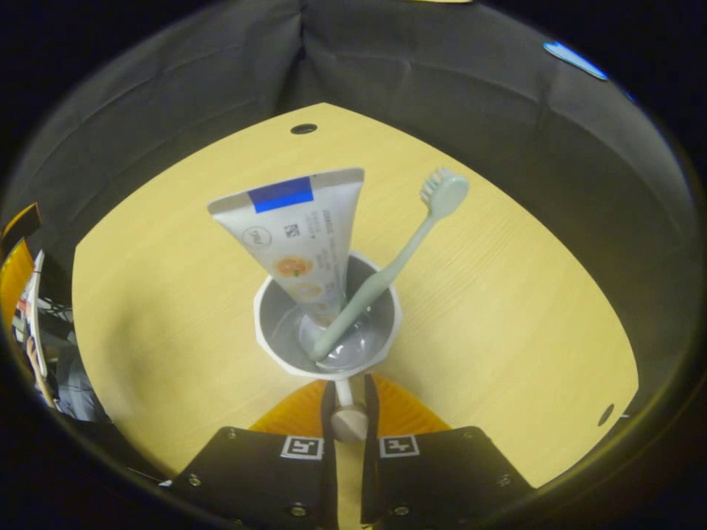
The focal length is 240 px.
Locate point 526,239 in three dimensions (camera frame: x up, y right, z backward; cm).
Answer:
(4.3, 24.9, -27.2)

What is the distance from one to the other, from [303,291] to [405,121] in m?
0.587

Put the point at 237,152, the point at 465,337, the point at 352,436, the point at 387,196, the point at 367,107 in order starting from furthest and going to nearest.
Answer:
the point at 367,107 > the point at 237,152 > the point at 387,196 > the point at 465,337 > the point at 352,436

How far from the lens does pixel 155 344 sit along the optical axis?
0.628 ft

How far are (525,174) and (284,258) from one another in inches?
18.29

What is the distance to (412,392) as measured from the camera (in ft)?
0.583

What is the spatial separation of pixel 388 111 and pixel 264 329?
64.7cm

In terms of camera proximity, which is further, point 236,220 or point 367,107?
point 367,107

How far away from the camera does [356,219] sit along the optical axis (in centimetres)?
27.9

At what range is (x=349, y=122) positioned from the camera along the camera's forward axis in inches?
17.15

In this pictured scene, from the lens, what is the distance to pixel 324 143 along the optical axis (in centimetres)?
37.8

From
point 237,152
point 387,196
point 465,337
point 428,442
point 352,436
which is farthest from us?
point 237,152

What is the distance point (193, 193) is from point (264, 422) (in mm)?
394

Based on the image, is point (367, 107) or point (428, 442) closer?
point (428, 442)

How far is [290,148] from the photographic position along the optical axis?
14.58 inches

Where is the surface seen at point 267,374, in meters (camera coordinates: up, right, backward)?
(-0.114, -0.079, -0.186)

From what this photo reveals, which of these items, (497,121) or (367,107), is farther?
(367,107)

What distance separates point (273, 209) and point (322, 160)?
0.329 metres

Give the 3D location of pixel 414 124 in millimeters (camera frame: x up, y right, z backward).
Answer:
(390, 149, -470)

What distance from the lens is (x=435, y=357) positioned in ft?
0.638

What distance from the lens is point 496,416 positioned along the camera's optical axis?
0.506 feet

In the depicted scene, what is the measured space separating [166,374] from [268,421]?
0.207m

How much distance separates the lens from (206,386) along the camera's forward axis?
6.83 inches
